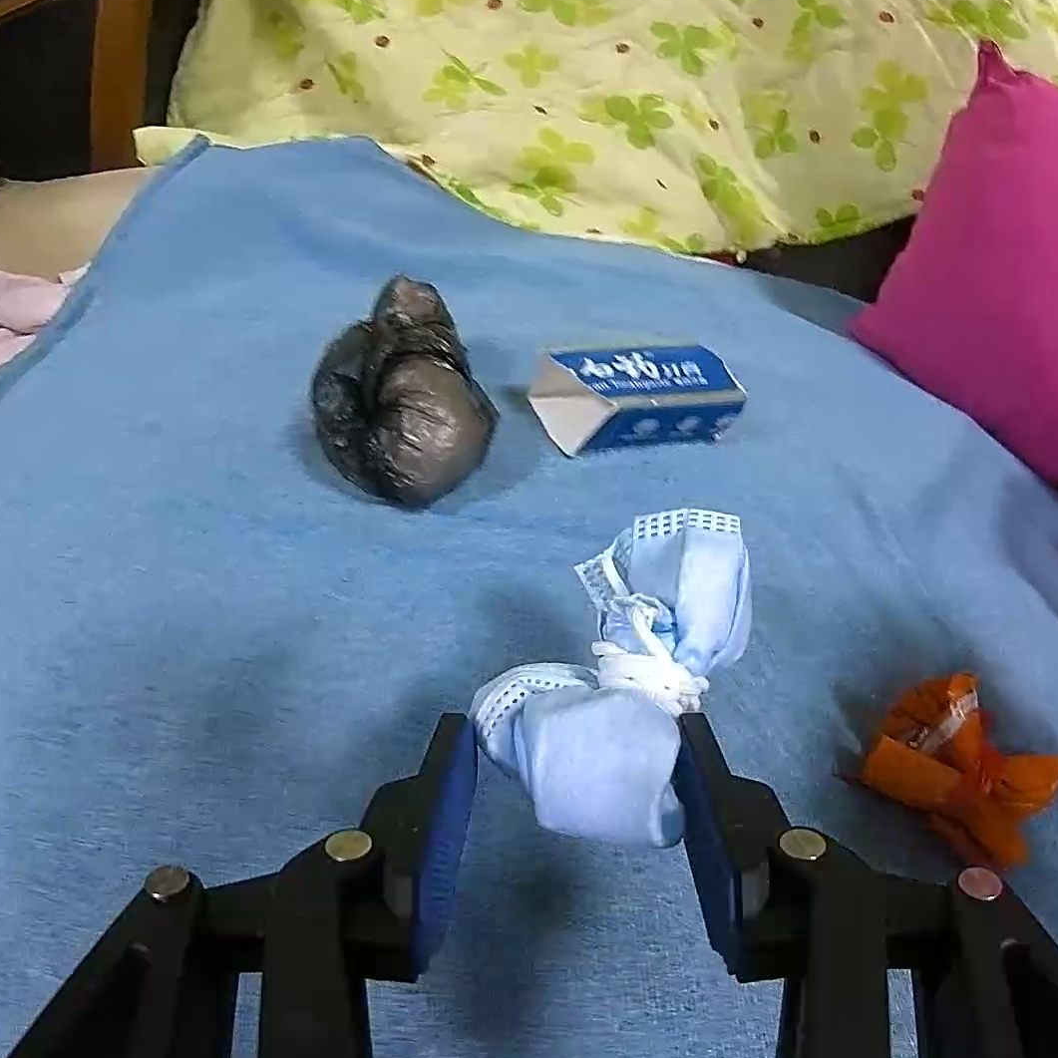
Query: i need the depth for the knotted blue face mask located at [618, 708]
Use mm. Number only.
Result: 110
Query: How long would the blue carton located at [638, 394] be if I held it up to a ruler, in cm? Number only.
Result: 10.5
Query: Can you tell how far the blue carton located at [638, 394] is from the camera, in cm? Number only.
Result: 25.7
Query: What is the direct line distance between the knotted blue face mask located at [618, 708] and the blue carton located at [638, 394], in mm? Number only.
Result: 181
